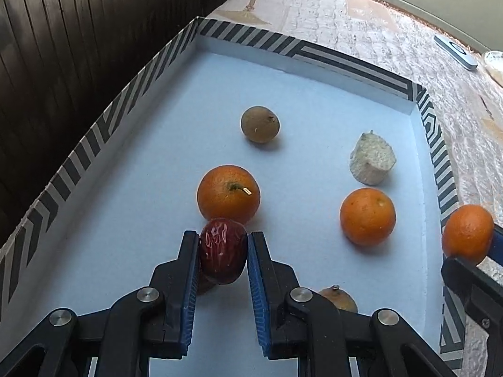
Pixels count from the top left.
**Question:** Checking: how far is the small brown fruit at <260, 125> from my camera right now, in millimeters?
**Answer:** Approximately 180 mm

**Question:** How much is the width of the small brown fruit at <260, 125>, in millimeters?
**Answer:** Approximately 25 mm

